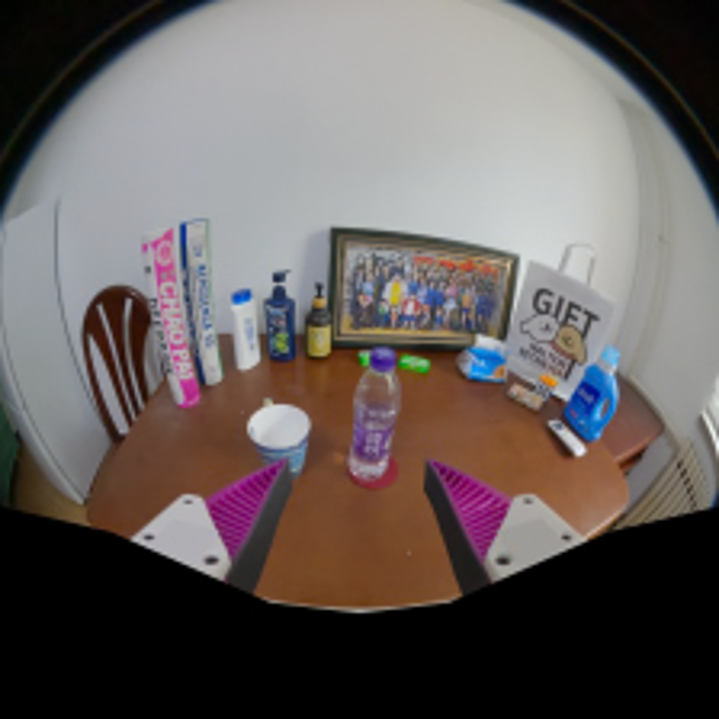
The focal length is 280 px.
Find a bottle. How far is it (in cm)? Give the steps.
Pixel: (377, 399)
Endpoints: (353, 412), (395, 415)
Apparent span = √((395 − 353)² + (415 − 412)²) = 42 px
Real span ≈ 5.6 cm
Depth = focal length × real span / apparent span = 280 × 5.6 / 42 = 37.3 cm
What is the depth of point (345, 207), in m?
0.710
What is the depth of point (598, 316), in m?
0.536
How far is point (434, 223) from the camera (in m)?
0.756
